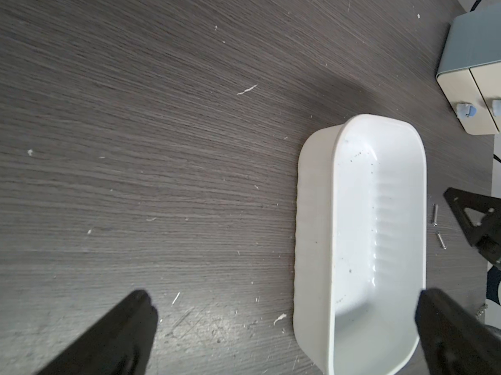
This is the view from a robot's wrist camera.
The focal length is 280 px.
> How far must the jaws travel forward to reach the level of the white storage box seen at <359, 283>?
6.8 in
> Operator check: the white storage box seen at <359, 283> left or right of TCP?
right
